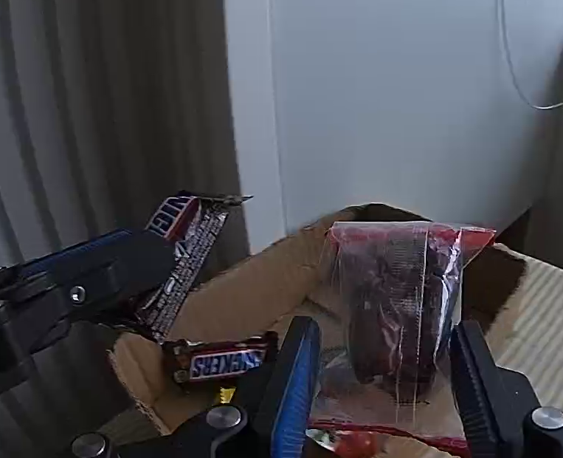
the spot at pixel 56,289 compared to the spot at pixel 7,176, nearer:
the spot at pixel 56,289
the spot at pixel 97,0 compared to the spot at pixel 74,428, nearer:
the spot at pixel 97,0
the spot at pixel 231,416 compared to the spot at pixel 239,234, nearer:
the spot at pixel 231,416
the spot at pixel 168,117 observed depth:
38.4 centimetres
